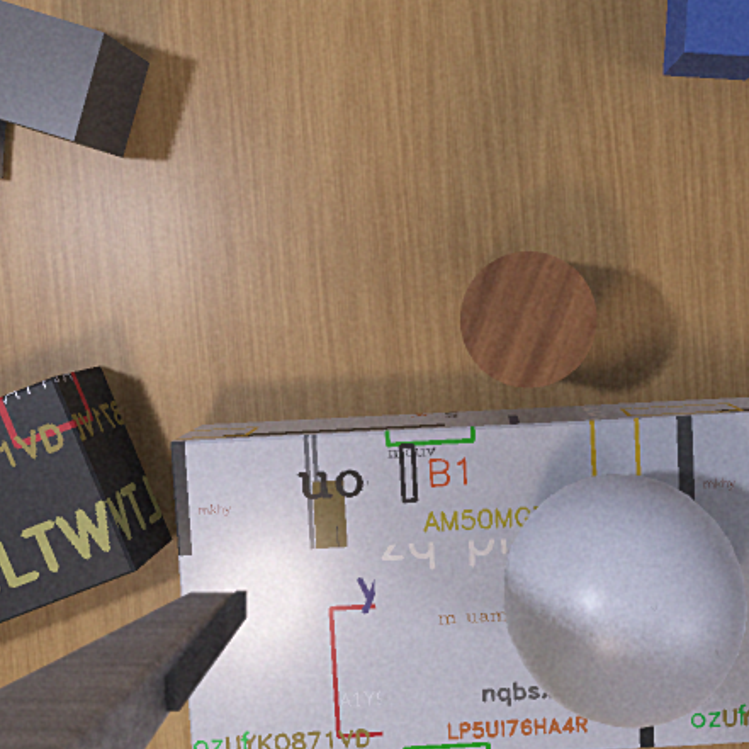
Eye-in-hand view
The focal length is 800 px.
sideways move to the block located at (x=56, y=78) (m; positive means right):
-0.126
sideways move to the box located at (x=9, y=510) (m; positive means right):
-0.143
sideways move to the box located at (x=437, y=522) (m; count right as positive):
-0.027
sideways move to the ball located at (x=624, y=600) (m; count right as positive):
+0.014
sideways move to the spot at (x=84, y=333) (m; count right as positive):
-0.136
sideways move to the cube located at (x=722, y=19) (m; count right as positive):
+0.049
